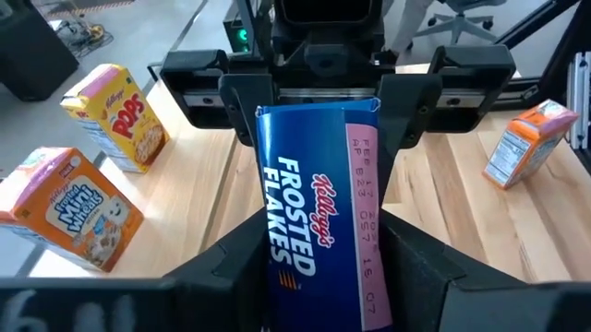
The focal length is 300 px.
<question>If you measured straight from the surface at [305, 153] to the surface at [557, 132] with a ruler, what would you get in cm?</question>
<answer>46.3 centimeters.</answer>
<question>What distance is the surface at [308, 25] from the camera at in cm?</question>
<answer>15.8 centimeters.</answer>
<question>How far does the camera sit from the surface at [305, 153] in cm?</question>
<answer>7.4 centimeters.</answer>
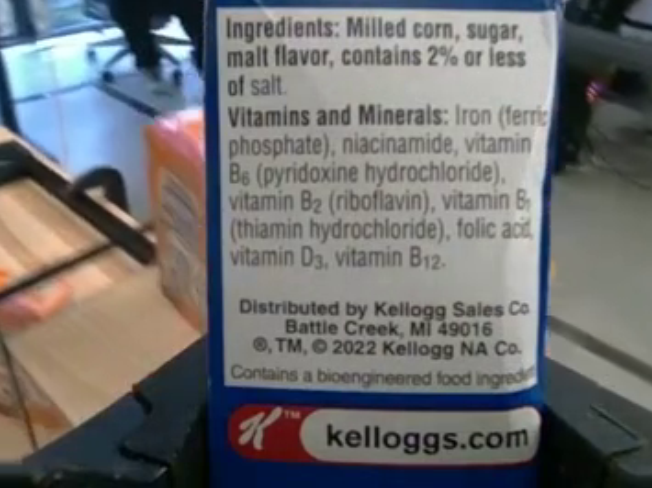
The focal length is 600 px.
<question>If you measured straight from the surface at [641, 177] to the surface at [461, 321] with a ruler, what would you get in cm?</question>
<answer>302.9 centimeters.</answer>
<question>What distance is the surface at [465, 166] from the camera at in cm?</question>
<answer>6.6 centimeters.</answer>
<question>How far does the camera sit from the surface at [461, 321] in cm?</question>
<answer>6.8 centimeters.</answer>
